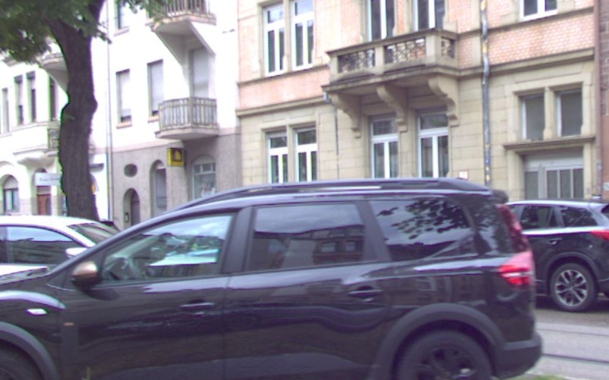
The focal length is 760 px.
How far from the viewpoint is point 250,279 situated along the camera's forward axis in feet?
16.0

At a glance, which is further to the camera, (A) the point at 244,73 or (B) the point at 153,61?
(B) the point at 153,61

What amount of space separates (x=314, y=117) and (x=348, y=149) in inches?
71.7

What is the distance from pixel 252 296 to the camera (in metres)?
4.91

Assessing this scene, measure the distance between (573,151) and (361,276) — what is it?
12101 millimetres

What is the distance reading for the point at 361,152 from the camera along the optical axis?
19.8 meters

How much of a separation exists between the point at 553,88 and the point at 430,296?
12096mm

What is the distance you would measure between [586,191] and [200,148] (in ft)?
44.8

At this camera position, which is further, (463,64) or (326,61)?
(326,61)

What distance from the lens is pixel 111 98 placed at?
29890 millimetres

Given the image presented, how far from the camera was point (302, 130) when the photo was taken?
22.0m

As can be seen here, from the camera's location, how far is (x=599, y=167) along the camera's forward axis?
48.4 ft

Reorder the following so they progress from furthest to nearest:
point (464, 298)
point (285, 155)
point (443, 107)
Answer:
point (285, 155), point (443, 107), point (464, 298)

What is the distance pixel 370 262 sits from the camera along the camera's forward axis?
16.4 feet

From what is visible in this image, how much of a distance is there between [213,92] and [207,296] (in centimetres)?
2025

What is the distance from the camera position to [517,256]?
492cm

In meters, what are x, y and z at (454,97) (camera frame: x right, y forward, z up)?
(3.50, 17.33, 2.10)

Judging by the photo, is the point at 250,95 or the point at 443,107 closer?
the point at 443,107

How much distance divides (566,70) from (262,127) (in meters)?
10.2

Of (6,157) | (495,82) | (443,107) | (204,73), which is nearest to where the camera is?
(495,82)

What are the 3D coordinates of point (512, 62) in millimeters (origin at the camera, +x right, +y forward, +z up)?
(4580, 16334, 2733)

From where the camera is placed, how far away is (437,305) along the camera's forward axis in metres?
4.85

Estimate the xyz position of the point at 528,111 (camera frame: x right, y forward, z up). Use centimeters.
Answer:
(508, 1678, 176)
